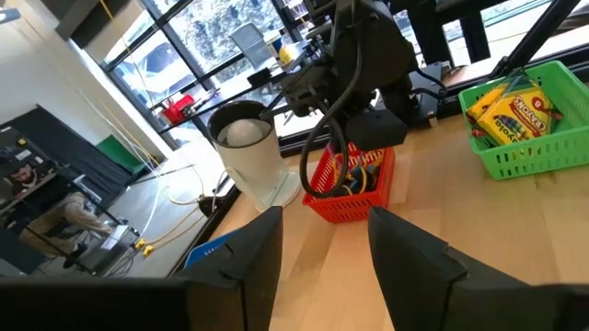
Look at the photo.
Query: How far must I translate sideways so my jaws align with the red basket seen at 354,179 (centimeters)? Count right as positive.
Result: 6.8
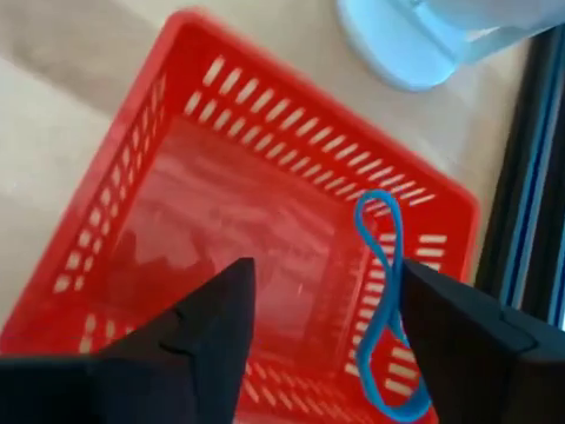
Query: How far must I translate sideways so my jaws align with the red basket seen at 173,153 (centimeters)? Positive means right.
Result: -6.4
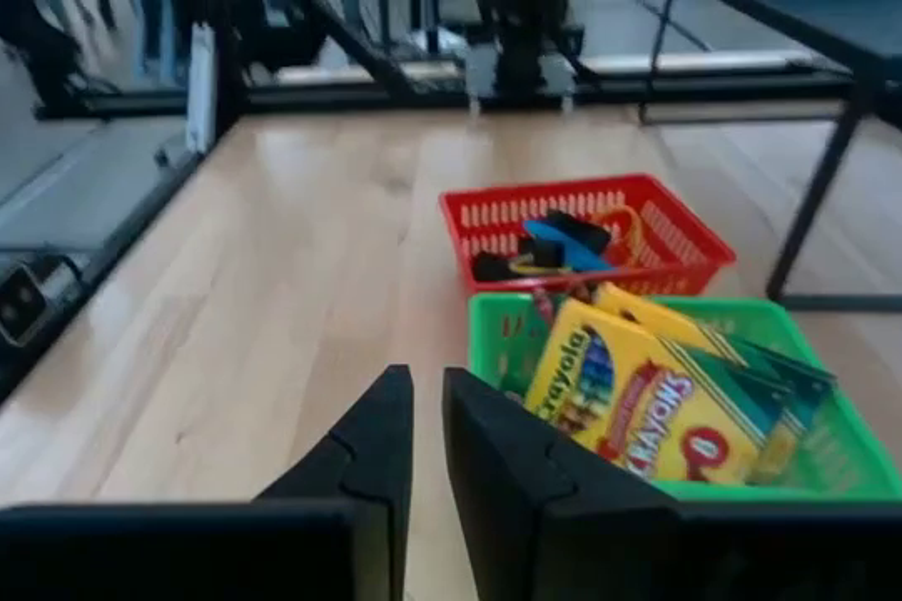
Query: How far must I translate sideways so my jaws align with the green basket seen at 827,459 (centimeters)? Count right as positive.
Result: 16.7
